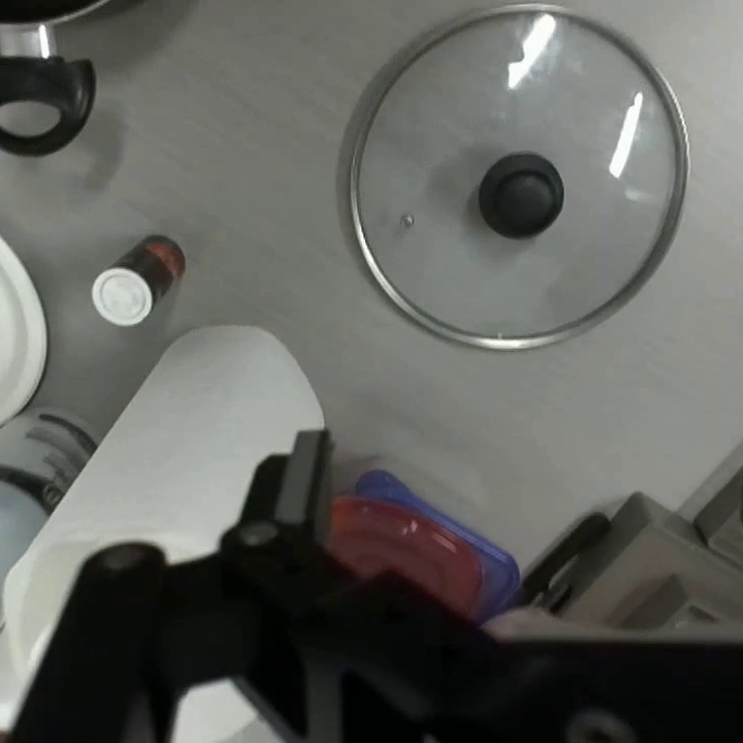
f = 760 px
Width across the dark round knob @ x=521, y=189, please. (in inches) Around 2.3 inches.
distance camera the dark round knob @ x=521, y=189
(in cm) Around 52.0 centimeters.
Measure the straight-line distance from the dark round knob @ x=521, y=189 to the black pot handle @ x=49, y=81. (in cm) Around 30.5 centimeters.
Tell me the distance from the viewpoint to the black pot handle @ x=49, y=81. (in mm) Around 452 millimeters.
